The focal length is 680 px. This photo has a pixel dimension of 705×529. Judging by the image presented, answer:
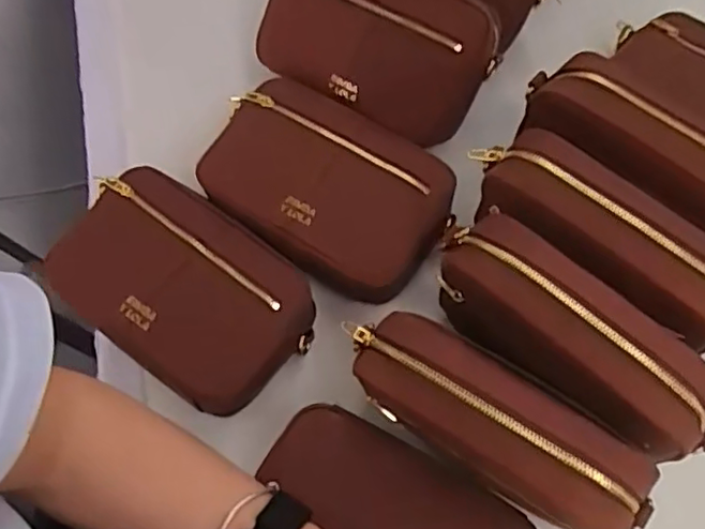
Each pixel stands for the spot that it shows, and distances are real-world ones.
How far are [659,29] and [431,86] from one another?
195mm

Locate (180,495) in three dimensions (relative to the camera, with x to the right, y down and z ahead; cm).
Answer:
(-9.1, 12.3, 35.9)

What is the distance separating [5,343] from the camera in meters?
0.256

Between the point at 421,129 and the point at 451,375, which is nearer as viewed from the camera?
the point at 451,375

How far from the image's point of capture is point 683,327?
1.453 feet

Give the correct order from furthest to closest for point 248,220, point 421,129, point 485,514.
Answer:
1. point 421,129
2. point 248,220
3. point 485,514

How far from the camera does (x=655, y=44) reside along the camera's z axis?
0.549m

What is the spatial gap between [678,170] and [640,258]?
7.2 centimetres

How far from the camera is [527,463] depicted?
40.2 cm

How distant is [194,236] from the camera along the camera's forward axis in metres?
0.514

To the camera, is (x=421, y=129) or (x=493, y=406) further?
(x=421, y=129)

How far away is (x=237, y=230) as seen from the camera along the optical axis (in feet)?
1.717

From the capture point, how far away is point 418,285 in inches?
22.89

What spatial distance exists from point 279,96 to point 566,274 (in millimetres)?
273

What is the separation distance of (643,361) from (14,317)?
34.3cm

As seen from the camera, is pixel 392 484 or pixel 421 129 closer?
pixel 392 484

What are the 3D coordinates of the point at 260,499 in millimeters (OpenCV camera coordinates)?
(-50, 127, 366)

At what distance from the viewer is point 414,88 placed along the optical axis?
55.4cm

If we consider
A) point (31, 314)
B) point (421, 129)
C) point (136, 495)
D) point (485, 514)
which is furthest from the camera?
point (421, 129)

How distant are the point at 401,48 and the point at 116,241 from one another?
26.7 centimetres

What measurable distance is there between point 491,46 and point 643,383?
0.914ft

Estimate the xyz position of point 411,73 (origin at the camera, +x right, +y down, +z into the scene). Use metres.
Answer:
(0.048, -0.154, 0.544)

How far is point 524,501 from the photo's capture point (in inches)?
16.55
